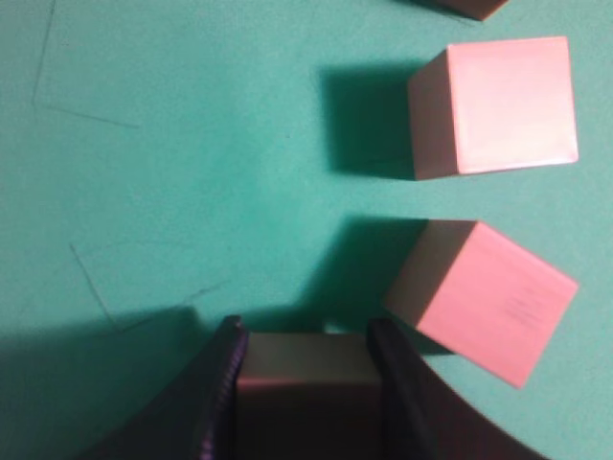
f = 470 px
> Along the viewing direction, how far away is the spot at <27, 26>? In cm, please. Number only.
12.7
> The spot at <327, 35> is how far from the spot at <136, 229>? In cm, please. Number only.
7.7
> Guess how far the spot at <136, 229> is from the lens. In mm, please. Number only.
131
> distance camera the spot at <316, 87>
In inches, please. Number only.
5.4
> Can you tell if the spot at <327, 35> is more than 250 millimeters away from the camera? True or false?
false
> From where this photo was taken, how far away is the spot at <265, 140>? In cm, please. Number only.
13.4
